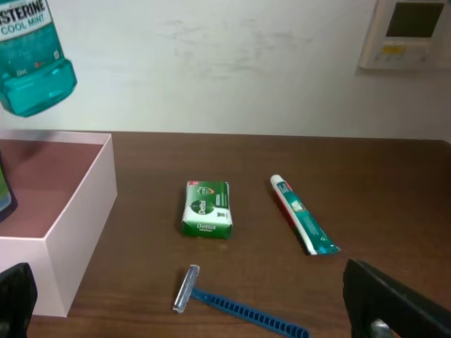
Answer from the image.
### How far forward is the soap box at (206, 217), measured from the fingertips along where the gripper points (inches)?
8.7 in from the fingertips.

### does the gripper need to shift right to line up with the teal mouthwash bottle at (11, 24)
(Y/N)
N

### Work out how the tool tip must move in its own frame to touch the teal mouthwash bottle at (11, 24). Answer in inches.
It's 5.2 in left, 3.0 in up and 7.4 in forward in the gripper's frame.

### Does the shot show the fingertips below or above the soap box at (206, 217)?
In the shot, the fingertips are below the soap box at (206, 217).

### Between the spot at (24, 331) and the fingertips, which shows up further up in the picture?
The fingertips are further up in the picture.

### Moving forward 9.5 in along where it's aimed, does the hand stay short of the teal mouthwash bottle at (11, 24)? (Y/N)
N

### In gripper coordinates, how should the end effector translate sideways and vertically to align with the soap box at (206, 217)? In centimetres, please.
In the gripper's frame, pointing the fingers straight at the soap box at (206, 217) calls for a shift of 2.6 cm right and 12.3 cm down.

